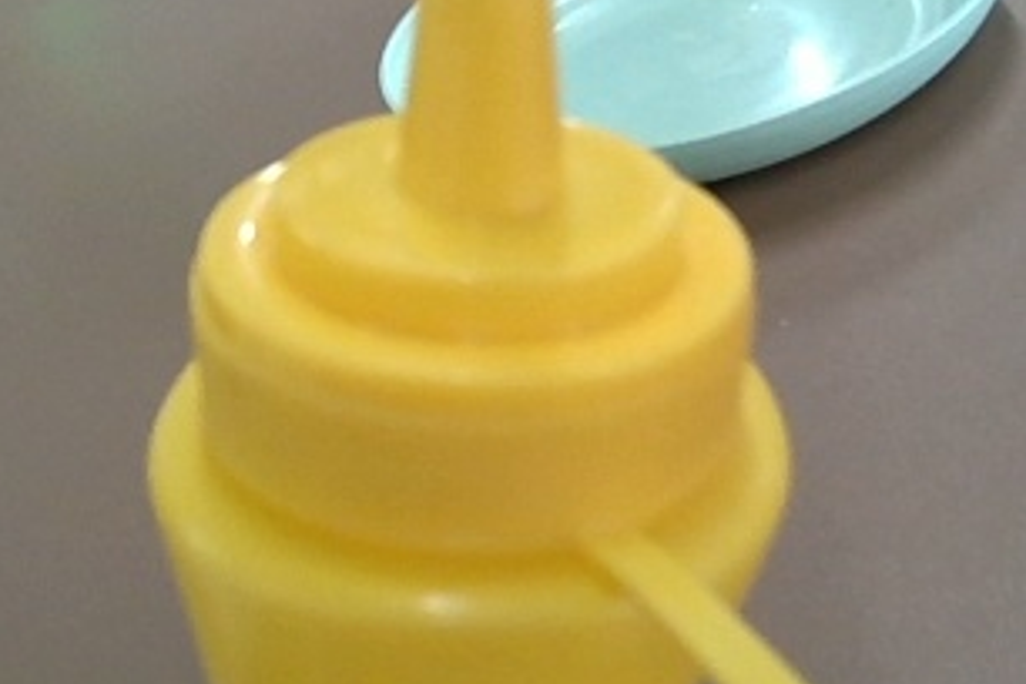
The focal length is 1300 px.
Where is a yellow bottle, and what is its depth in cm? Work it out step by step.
Pixel: (471, 316)
Endpoints: (154, 500), (748, 333)
Size in the image = √((748 − 154)² + (500 − 333)²) = 617 px
Actual size ≈ 3.7 cm
Depth = focal length × actual size ÷ size in the image = 1300 × 3.7 ÷ 617 = 7.8 cm
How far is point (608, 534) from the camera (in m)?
0.075
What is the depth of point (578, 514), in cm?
7.3
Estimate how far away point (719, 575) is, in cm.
7.7
